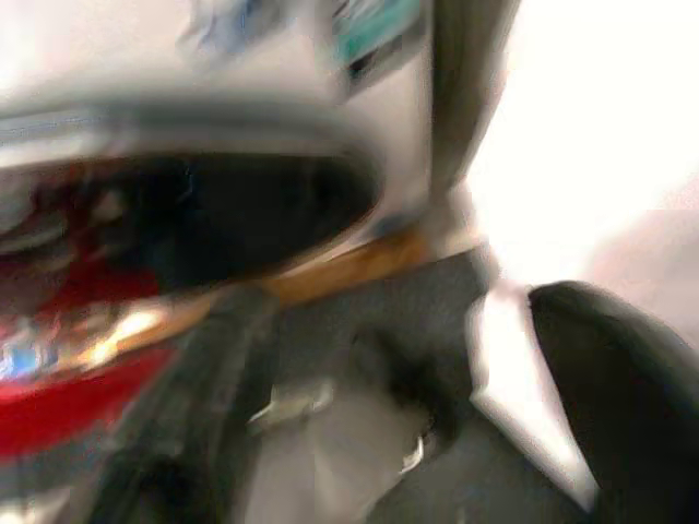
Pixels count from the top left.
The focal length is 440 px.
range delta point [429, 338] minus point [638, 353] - 56.2 centimetres
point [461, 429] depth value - 57.1 centimetres
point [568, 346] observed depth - 8.5 centimetres
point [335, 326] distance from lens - 63.5 centimetres
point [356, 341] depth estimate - 62.5 centimetres
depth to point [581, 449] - 8.0 centimetres
